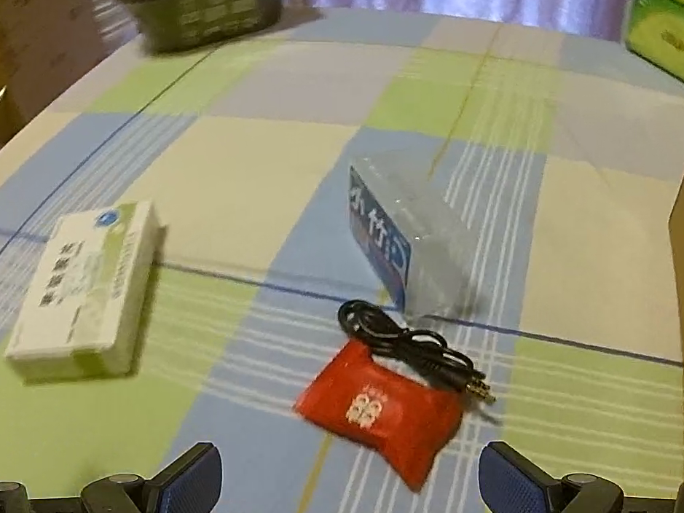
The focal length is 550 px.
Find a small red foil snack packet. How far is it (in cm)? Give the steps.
Pixel: (363, 402)
Edge pixels: (324, 368), (442, 446)
Size in pixels = sqrt((442 - 324)**2 + (446 - 368)**2) = 141 px
Actual size ~ 6.6 cm
Distance from the camera = focal length * actual size / size in pixels = 550 * 6.6 / 141 = 25.7 cm
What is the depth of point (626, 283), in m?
0.291
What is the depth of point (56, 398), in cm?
26.7
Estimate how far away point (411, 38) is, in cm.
53.1
